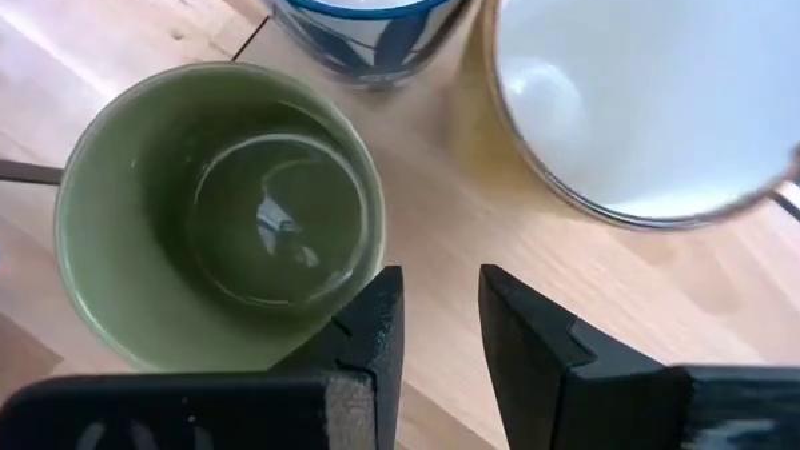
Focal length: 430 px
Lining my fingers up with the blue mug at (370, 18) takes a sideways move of two centimetres to the left.
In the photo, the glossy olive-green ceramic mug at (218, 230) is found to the left of the gripper.
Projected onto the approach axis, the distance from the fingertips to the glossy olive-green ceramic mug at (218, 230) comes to ten centimetres.
